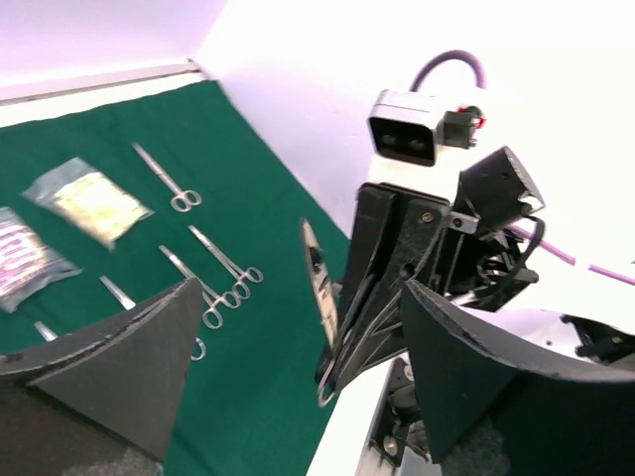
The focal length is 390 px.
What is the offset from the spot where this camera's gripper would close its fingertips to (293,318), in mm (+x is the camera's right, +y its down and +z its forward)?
(-32, 109, 496)

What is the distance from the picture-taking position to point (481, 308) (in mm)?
344

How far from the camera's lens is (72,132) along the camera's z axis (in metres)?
0.545

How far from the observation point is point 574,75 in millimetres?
633

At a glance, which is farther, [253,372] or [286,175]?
[286,175]

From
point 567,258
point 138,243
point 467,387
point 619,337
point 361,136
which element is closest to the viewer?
point 467,387

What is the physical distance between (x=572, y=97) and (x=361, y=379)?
59.9 centimetres

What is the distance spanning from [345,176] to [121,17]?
49.9 centimetres

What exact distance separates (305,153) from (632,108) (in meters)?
0.594

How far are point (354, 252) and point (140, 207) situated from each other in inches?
15.78

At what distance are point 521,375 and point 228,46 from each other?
0.906 meters

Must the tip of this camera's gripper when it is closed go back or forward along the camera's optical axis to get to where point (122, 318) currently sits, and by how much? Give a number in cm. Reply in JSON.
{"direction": "back", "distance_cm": 4.9}

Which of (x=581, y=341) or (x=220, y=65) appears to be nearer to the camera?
(x=581, y=341)

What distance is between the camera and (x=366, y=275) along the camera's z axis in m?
0.235

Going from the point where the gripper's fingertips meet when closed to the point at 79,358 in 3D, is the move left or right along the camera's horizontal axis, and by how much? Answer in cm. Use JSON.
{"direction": "left", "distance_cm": 4.1}

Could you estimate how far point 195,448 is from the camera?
444 mm

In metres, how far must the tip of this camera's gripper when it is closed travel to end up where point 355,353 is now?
0.083

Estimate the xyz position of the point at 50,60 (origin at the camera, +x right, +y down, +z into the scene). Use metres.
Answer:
(-0.382, -0.261, 0.554)

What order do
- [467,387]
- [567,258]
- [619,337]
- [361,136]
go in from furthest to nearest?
[361,136] > [619,337] > [567,258] > [467,387]

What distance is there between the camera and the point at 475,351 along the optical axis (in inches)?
3.16

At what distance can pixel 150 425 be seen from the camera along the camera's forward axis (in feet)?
0.336

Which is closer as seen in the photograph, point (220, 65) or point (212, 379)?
point (212, 379)

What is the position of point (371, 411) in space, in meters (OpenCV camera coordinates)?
(0.095, 0.286, 0.659)

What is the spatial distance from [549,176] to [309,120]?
0.483 meters

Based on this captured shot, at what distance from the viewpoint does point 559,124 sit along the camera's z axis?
673 mm

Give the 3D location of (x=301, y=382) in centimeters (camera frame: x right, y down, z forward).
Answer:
(-2.2, 21.2, 59.1)

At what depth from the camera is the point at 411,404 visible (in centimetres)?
65.6
